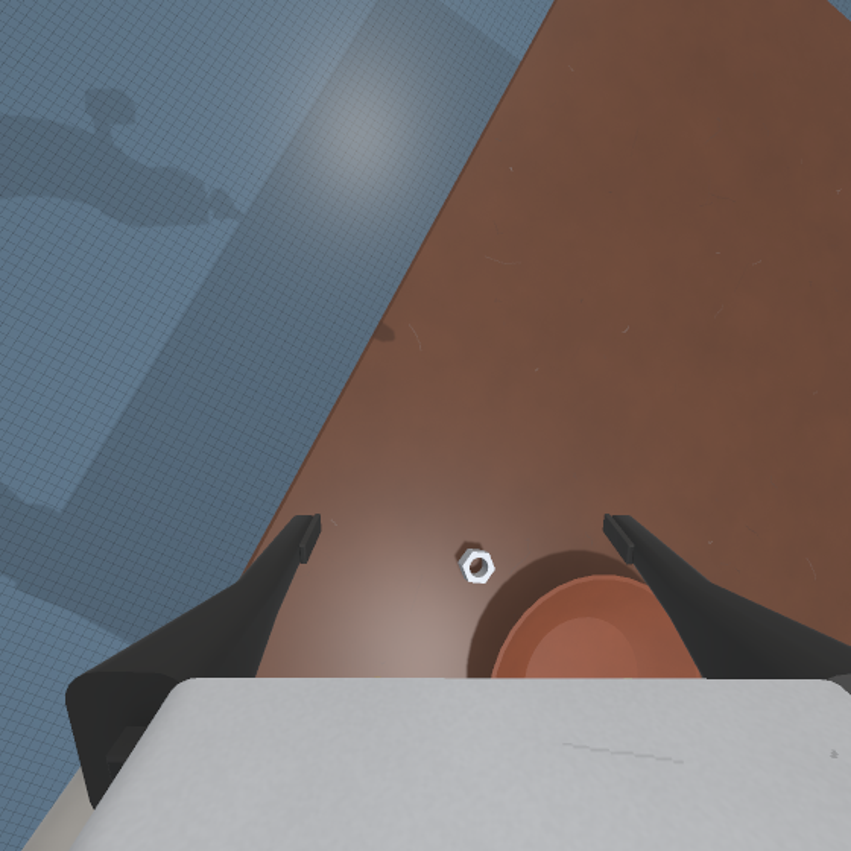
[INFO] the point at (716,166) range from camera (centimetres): 39
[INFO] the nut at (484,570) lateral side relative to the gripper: right
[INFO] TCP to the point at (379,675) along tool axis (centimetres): 11
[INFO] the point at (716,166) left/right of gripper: right
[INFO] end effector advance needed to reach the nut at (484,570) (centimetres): 14
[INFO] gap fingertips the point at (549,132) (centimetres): 32
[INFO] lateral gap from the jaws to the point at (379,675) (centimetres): left 4
